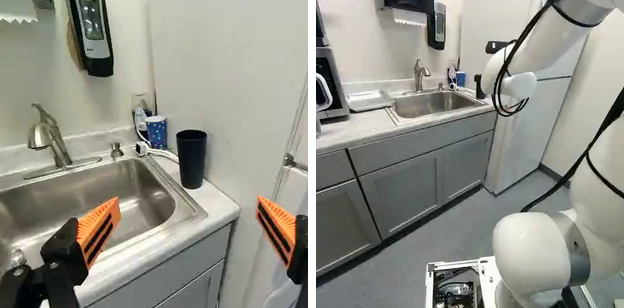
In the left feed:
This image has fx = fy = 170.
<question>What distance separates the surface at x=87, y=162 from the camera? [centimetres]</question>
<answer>73.3</answer>
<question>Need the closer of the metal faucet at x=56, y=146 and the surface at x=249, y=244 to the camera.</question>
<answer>surface at x=249, y=244</answer>
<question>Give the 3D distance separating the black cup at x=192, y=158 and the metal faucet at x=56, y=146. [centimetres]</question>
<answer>46.7</answer>
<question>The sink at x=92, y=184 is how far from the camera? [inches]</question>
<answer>28.8</answer>
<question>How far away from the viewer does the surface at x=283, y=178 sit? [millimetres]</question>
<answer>298</answer>
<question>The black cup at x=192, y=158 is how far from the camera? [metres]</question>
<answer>0.468</answer>
